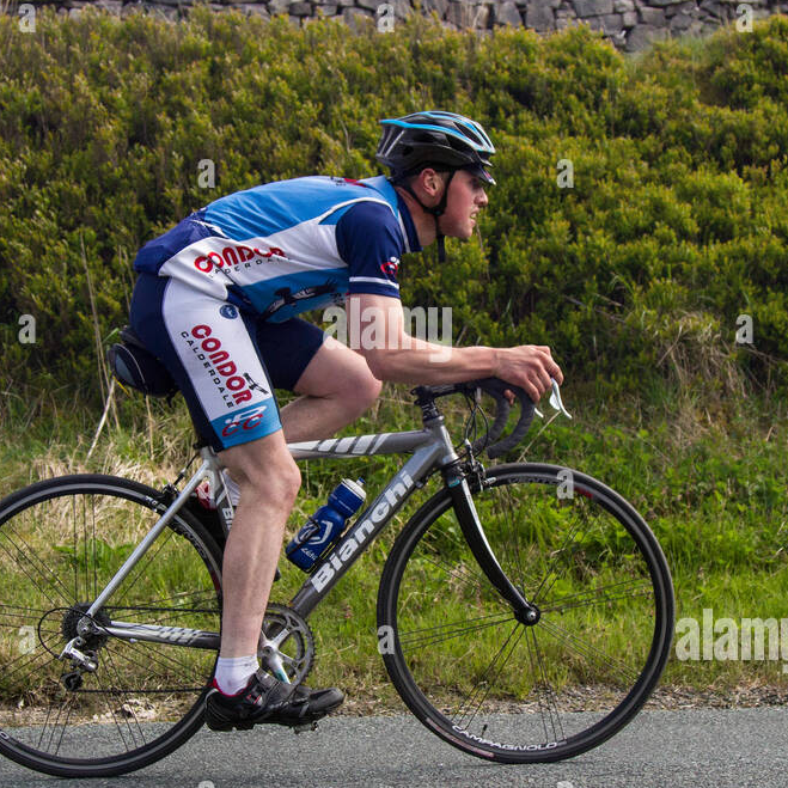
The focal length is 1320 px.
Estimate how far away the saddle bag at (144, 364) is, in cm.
434.4
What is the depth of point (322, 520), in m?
4.520
